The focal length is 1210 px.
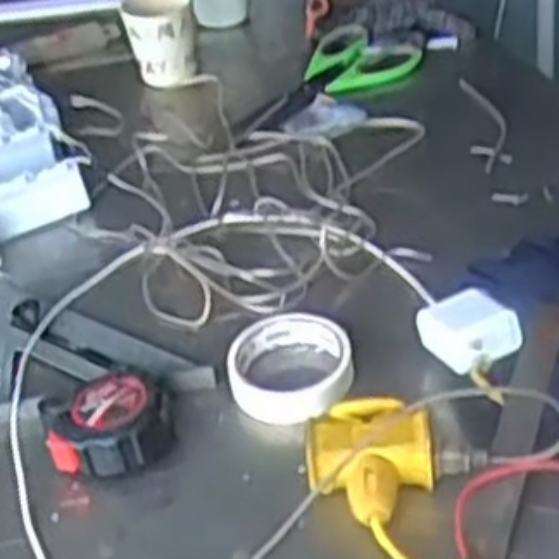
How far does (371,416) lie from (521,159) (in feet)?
1.349

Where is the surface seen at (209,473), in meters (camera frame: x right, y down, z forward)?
(-0.048, 0.135, 0.849)

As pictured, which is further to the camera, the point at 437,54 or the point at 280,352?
the point at 437,54

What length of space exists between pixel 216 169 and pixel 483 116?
273mm

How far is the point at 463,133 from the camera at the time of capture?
1.167 meters

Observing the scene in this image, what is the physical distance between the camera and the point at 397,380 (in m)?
0.917

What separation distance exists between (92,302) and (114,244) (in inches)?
3.90

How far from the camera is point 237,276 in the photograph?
3.328 ft

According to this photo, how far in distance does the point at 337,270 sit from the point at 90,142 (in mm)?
327

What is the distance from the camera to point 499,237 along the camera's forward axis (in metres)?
1.052

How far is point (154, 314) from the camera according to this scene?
100.4cm

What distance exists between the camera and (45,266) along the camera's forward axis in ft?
3.652

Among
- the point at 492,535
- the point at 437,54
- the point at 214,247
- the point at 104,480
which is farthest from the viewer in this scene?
the point at 437,54

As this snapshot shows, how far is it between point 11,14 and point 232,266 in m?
0.683

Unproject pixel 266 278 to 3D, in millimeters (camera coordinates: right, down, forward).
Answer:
(-11, -1, 1006)

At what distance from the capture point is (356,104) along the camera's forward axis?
48.78 inches

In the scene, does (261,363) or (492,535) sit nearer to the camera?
(492,535)

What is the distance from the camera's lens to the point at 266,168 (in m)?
1.160

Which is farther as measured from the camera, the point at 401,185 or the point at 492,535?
the point at 401,185

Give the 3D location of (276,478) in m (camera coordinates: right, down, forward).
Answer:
(-0.002, 0.135, 0.827)

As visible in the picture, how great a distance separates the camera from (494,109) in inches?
47.72

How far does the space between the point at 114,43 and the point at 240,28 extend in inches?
6.00

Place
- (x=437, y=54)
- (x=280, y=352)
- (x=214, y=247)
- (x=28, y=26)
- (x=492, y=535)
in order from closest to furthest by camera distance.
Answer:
(x=492, y=535)
(x=280, y=352)
(x=214, y=247)
(x=437, y=54)
(x=28, y=26)
